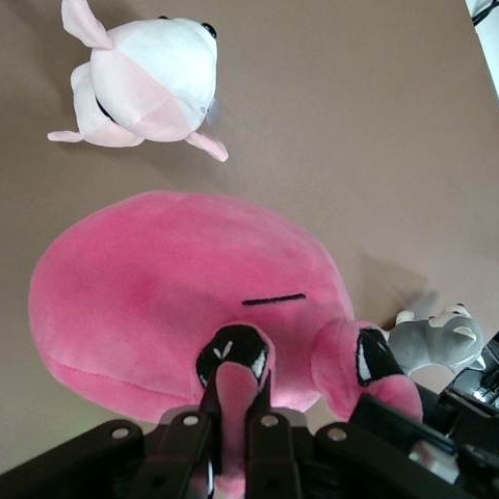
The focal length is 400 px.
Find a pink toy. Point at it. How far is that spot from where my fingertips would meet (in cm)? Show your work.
Where the fingertips would meet: pixel (239, 406), depth ≈ 16.4 cm
Pink toy: pixel (168, 288), depth ≈ 19.0 cm
Forward = object depth - fingertip depth = 19.0 - 16.4 = 2.6 cm
Right of the fingertips ≈ -3.5 cm
Down from the fingertips ≈ -4.6 cm
Total distance = √(forward² + right² + down²) = √(2.6² + (-3.5)² + (-4.6)²) = 6.3 cm
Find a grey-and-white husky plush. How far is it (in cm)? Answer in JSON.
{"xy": [447, 340], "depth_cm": 76.3}
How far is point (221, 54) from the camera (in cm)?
48.2
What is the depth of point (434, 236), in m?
0.806
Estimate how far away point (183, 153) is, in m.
0.512
